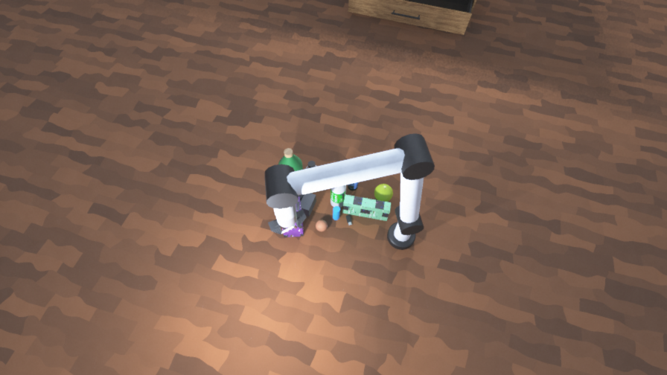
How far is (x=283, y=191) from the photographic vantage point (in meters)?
0.86

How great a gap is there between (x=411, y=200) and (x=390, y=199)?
38.6 cm

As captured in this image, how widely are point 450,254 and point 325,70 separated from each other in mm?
1152

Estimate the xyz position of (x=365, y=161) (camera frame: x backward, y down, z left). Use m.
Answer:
(-0.875, -0.067, -0.080)

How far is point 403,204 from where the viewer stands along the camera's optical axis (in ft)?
3.55

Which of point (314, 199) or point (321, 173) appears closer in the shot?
point (321, 173)

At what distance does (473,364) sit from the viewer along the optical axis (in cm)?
114.9

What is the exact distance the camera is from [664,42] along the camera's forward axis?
2.04 metres

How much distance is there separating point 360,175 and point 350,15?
1.61 metres

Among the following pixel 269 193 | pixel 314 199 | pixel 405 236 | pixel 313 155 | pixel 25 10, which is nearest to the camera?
pixel 269 193

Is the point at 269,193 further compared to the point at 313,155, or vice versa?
the point at 313,155

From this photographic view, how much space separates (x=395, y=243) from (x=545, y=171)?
0.80 metres

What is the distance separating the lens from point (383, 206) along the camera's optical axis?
134.4 centimetres

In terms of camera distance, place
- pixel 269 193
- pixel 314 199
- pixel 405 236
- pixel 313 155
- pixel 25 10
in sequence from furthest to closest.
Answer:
pixel 25 10 → pixel 313 155 → pixel 314 199 → pixel 405 236 → pixel 269 193

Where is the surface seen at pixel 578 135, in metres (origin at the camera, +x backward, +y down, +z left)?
(-1.665, -0.249, -1.180)

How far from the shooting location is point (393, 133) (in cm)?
165.1

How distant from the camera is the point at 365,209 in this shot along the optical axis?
1.36m

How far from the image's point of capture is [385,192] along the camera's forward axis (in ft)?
4.60

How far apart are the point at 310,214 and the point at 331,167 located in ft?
1.87

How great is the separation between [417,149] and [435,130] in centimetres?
87.8

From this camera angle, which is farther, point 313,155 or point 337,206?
point 313,155

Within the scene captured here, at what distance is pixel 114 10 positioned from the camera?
211.3cm

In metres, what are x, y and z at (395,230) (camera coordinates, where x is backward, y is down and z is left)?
(-1.317, 0.163, -0.237)
